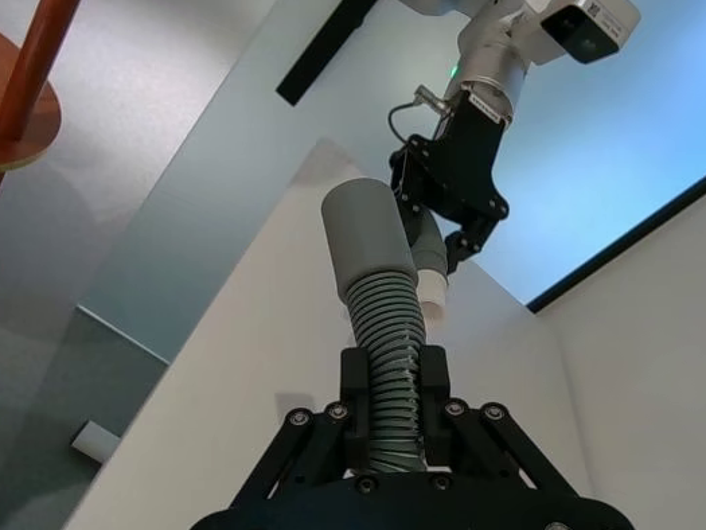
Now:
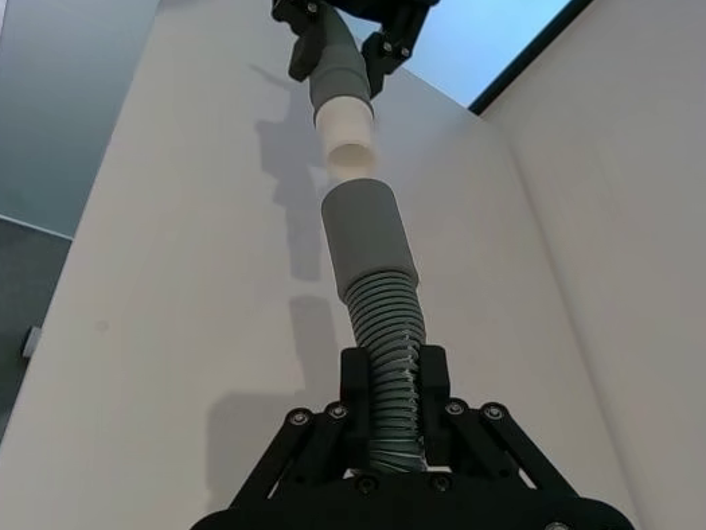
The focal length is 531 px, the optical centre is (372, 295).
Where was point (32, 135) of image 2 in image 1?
[150, 257]
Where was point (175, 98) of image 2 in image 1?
[289, 250]
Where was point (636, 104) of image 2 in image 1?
[680, 326]
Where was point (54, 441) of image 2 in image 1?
[145, 483]
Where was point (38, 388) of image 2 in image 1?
[144, 439]
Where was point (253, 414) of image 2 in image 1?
hidden
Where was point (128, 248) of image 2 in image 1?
[230, 352]
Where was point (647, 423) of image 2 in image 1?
out of view
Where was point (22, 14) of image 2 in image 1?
[179, 169]
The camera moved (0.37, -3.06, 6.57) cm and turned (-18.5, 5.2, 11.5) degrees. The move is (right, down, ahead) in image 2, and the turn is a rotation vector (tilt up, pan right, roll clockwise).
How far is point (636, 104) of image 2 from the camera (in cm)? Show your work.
In image 1: (680, 326)
Lens distortion: small
Corrected for the turn = (680, 326) rotated by (18.5, -5.2, -11.5) degrees = (615, 96)
Disparity in x = 615 - 636 = -21 px
Pixels from centre = 615 - 372 = 243 px
Depth = (focal length * move right - pixels from centre * move ahead) / disparity = (531 * 0.37 - 243 * 6.57) / (-21) = (196.47 - 1596.51) / (-21) = -1400.04 / (-21) = 66.7 cm
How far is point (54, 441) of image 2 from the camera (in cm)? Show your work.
In image 1: (145, 483)
Lens distortion: small
Corrected for the turn = (145, 483) rotated by (18.5, -5.2, -11.5) degrees = (129, 353)
Disparity in y = 353 - 441 = -88 px
Pixels from centre = 353 - 295 = 58 px
Depth = (focal length * move down - pixels from centre * move ahead) / disparity = (531 * (-3.06) - 58 * 6.57) / (-88) = (-1624.86 - 381.06) / (-88) = -2005.92 / (-88) = 22.8 cm
